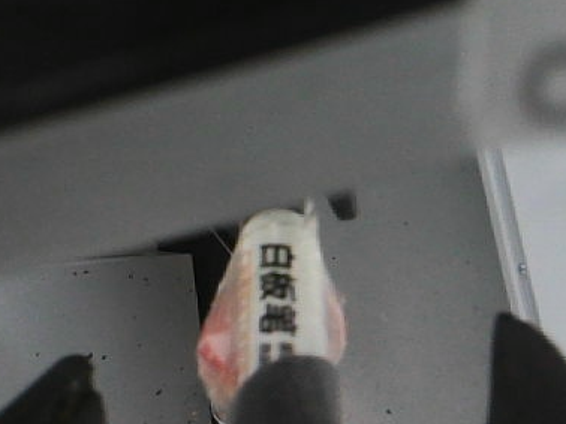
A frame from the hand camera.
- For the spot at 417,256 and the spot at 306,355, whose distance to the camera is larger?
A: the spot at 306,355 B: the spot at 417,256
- B: the spot at 417,256
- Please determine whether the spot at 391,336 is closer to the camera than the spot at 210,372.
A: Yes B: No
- B: No
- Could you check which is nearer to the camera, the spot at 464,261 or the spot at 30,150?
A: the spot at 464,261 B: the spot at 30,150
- B: the spot at 30,150
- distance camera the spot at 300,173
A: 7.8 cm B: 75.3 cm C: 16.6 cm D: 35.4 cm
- C: 16.6 cm
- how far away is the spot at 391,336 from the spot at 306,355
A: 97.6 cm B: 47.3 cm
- A: 97.6 cm
